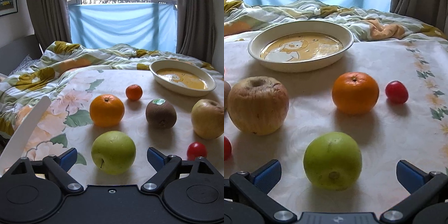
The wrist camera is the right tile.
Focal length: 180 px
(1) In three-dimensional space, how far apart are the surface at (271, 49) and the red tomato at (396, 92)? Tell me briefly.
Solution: ~10.1 inches
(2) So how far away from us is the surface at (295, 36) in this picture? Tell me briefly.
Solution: 15.2 inches.
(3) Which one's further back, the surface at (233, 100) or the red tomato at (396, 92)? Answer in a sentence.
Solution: The farther one is the red tomato at (396, 92).
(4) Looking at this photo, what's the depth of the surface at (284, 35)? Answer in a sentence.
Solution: I'd say 15.1 inches.
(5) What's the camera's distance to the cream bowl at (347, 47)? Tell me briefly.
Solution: 11.5 inches.
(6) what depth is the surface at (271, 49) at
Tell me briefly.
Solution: 13.6 inches.
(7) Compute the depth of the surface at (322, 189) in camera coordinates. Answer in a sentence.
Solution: It's 6.5 inches away.
